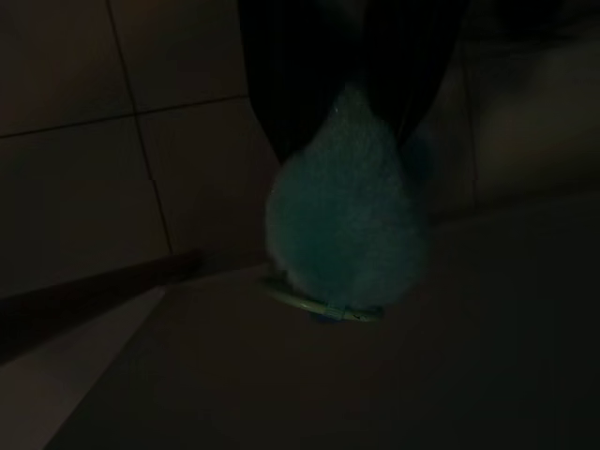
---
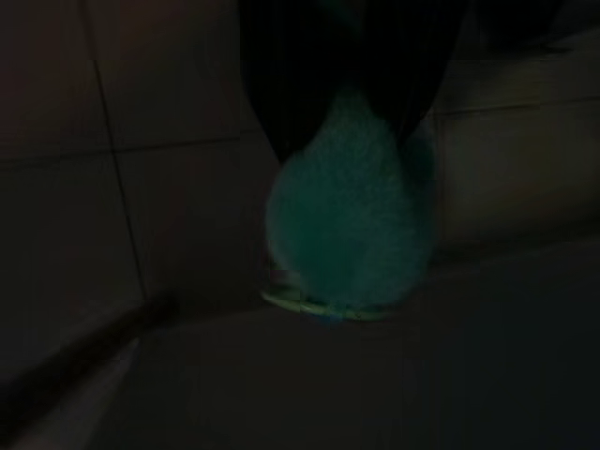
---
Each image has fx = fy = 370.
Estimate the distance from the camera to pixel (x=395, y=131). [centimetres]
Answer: 7.9
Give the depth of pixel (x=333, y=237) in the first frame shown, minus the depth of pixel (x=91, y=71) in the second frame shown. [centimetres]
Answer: -45.9
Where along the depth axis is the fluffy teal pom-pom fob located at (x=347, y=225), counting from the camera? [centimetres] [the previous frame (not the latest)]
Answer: 7.9
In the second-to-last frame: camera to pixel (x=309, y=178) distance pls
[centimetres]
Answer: 7.9
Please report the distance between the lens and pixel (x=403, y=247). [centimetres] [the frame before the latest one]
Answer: 7.8
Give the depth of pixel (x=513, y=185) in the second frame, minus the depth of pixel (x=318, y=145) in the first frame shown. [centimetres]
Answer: 71.7
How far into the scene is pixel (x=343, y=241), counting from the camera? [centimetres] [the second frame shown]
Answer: 8.6
